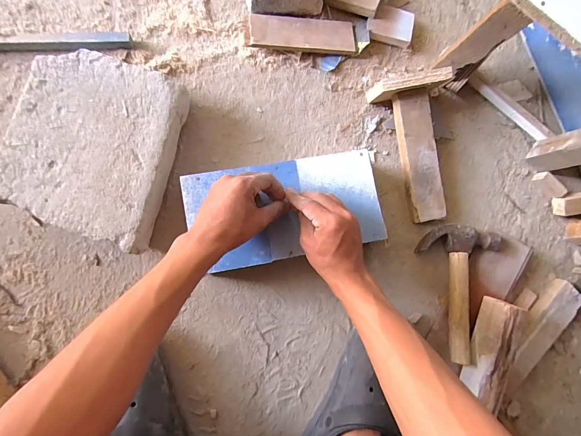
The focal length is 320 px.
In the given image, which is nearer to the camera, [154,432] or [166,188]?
[154,432]

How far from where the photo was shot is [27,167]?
0.423 meters

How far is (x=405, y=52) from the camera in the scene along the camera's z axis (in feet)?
1.836

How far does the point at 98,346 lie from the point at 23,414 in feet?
0.185

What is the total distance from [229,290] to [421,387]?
0.320 meters

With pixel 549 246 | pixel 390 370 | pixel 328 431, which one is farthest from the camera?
pixel 549 246

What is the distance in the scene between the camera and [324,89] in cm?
54.5

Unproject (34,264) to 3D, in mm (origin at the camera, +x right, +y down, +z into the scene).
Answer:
(-387, 71, 486)

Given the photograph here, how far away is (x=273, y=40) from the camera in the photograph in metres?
0.515

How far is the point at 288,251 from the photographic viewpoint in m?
0.452

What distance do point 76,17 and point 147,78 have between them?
0.195 meters

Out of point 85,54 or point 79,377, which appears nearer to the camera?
point 79,377

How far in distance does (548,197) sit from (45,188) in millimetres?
795

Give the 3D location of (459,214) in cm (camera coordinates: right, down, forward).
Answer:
(29.5, -0.6, 56.5)

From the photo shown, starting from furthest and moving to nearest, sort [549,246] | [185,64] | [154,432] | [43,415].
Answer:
1. [549,246]
2. [185,64]
3. [154,432]
4. [43,415]

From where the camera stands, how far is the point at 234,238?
0.367 metres

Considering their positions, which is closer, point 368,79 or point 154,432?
point 154,432

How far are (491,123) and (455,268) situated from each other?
0.272m

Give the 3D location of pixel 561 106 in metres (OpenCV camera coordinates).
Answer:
(0.495, -0.205, 0.589)

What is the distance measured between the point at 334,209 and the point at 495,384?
0.370m

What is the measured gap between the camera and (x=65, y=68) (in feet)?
1.414

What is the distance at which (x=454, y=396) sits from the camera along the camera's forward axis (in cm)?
26.9

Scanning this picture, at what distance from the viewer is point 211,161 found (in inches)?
20.39
